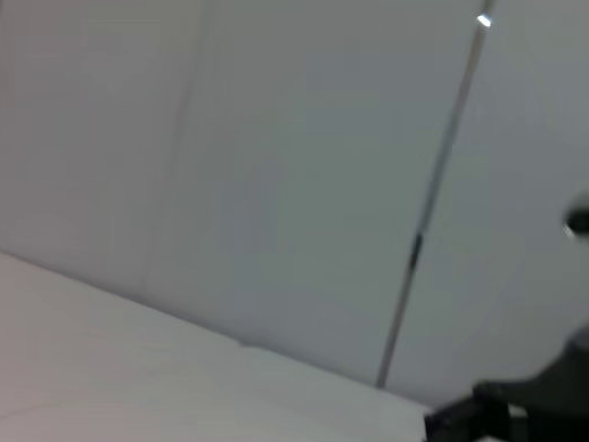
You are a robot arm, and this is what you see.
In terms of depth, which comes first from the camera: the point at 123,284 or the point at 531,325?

the point at 531,325

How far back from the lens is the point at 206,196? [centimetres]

99.8 cm

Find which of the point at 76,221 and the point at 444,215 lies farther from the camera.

the point at 76,221

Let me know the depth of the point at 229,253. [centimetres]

98.1 cm

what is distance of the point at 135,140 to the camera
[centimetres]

104.7 cm

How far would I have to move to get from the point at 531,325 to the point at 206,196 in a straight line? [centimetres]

47.1 cm

